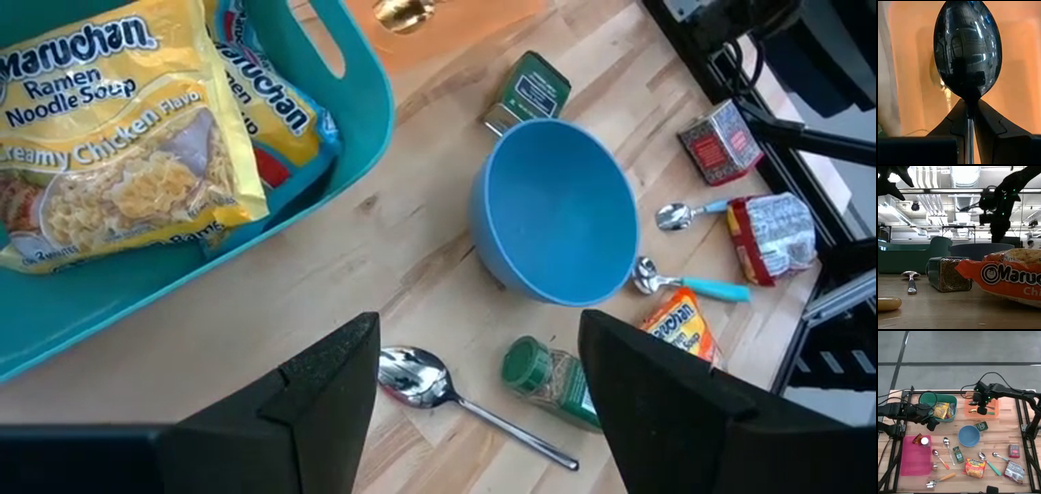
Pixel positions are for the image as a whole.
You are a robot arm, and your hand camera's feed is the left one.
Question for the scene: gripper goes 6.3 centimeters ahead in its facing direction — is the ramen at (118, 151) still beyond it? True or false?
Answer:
True
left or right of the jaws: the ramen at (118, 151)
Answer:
The ramen at (118, 151) is positioned to the gripper's left.
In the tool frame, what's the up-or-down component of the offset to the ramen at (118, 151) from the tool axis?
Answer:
The vertical component of the ramen at (118, 151)'s offset from the gripper axis, in the wrist image, is 2.7 centimeters up.
